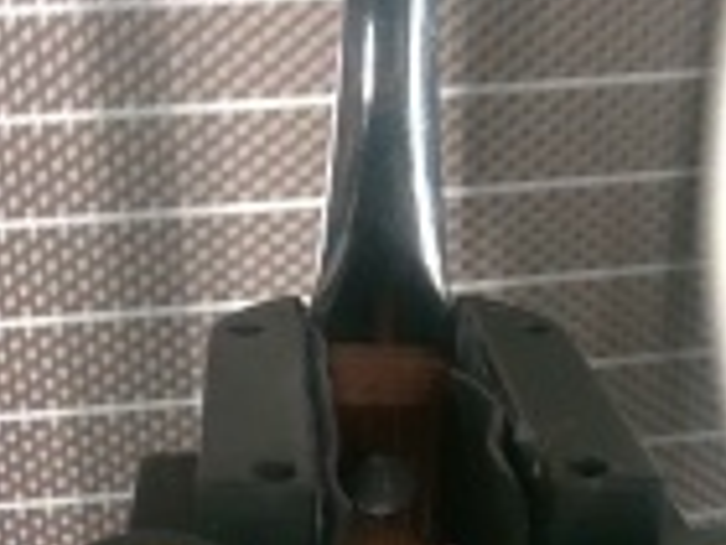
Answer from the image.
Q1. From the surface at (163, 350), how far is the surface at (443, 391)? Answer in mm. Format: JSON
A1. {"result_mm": 64}

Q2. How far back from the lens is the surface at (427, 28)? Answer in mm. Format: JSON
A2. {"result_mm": 91}

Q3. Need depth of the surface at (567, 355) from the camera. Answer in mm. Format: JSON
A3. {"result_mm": 94}

